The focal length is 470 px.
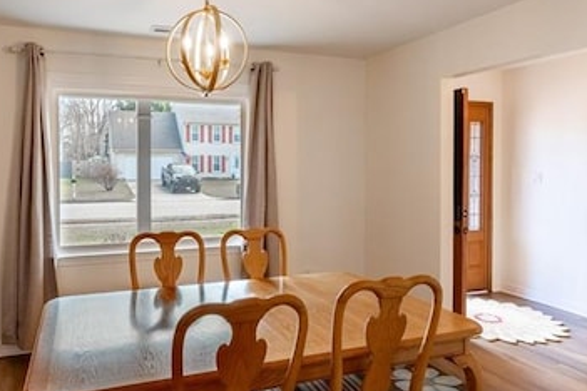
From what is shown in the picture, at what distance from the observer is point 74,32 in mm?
3485

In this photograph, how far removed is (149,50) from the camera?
3755 mm

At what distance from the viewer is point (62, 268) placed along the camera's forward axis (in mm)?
3545

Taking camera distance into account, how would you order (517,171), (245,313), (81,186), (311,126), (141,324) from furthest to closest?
(517,171) > (311,126) > (81,186) > (141,324) > (245,313)

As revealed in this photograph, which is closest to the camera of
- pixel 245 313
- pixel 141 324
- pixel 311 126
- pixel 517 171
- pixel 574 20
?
pixel 245 313

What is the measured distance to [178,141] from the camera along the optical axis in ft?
13.3

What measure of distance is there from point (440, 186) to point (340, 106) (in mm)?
1290

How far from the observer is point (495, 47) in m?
3.34

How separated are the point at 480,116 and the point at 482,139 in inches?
10.4

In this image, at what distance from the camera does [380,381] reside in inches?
69.9

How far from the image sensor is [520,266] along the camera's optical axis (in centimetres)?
550

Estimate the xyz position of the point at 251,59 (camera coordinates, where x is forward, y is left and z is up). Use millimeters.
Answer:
(4156, 390, 1221)

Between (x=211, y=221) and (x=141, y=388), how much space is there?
2831mm

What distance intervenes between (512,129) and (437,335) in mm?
4195

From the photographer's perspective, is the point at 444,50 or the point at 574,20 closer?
the point at 574,20

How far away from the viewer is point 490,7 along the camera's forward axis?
3248 millimetres

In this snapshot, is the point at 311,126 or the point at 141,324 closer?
the point at 141,324

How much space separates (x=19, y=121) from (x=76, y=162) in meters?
0.55

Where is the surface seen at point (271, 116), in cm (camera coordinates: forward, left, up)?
(417, 21, 71)

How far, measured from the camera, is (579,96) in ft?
16.1

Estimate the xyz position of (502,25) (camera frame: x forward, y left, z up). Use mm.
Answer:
(3285, -1372, 1140)

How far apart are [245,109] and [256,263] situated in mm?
1824

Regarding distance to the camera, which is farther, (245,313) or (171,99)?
(171,99)
